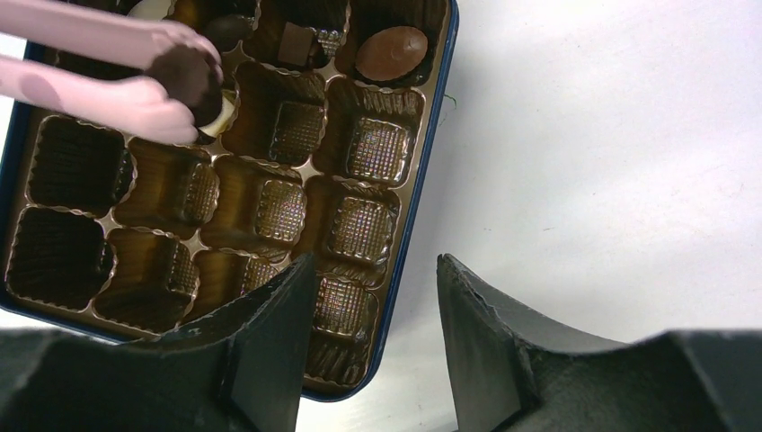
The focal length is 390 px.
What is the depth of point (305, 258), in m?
0.14
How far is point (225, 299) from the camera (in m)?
0.20
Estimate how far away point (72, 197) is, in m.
0.20
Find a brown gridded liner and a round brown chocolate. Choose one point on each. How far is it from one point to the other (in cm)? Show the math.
Brown gridded liner: pixel (157, 229), depth ≈ 18.3 cm
Round brown chocolate: pixel (393, 51), depth ≈ 19.1 cm
Offset in the image plane ≈ 14.2 cm
Depth offset = 19.1 − 18.3 = 0.8 cm
Distance = √(offset in the image plane² + depth offset²) = √(14.2² + 0.8²) = 14.2 cm
